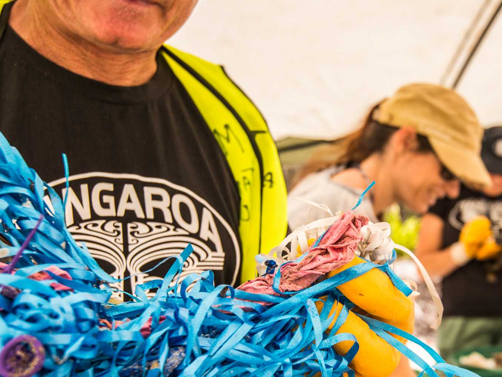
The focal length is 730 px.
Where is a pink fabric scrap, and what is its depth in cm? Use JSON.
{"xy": [316, 258], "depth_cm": 61.8}
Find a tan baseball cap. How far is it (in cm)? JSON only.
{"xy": [440, 126], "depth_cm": 142.3}
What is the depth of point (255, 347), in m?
0.59
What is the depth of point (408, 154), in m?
1.45
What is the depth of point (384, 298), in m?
0.63
